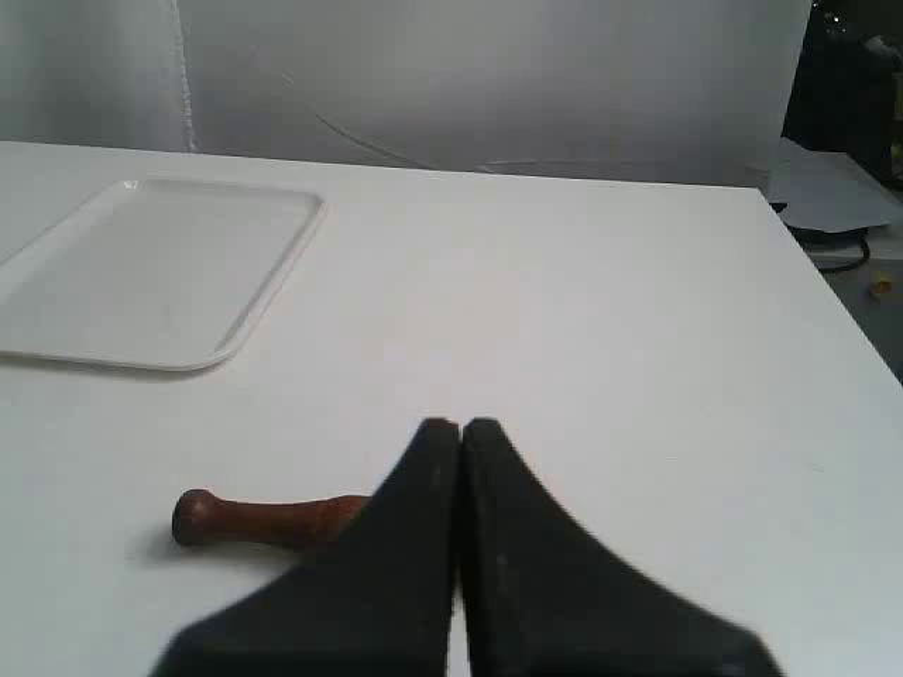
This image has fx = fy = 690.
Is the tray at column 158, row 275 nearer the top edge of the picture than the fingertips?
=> Yes
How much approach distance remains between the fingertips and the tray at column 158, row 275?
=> 38.8 centimeters
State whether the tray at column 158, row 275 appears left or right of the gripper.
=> Left
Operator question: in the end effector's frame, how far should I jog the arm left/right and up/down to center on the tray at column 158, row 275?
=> Left by 20.9 centimeters, down by 8.0 centimeters
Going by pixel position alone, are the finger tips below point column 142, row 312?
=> Yes
